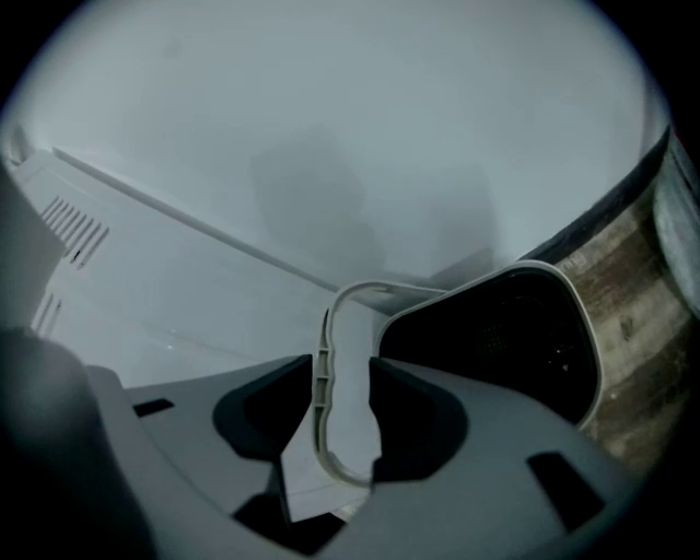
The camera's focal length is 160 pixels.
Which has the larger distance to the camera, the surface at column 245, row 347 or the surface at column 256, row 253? the surface at column 256, row 253
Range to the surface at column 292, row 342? about 19.0 centimeters
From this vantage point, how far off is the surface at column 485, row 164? about 9.2 centimeters
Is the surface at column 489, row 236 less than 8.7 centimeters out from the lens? no
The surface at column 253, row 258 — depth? about 18.5 centimeters
